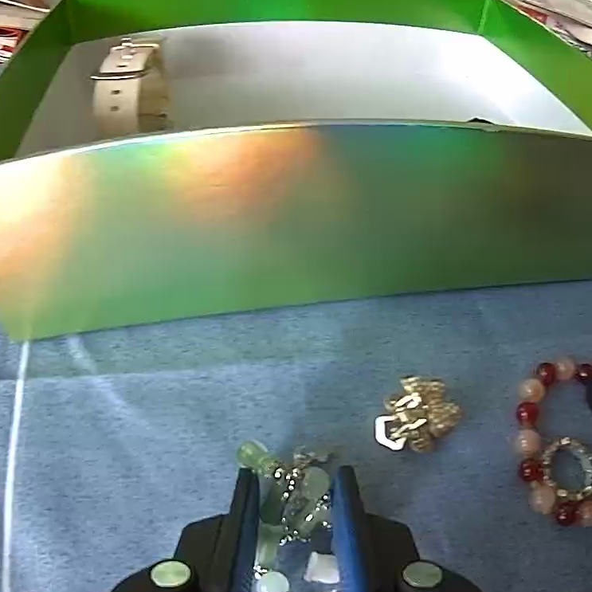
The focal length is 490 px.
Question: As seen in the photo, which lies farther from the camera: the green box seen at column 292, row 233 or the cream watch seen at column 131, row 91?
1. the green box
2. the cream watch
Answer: 2

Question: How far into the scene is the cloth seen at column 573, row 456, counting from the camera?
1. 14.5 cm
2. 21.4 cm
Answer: 1

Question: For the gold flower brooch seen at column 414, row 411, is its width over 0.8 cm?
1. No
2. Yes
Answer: 2

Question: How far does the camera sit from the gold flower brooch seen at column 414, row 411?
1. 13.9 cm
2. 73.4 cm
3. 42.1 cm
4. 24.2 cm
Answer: 1

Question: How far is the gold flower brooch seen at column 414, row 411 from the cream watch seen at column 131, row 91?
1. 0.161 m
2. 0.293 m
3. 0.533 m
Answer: 1

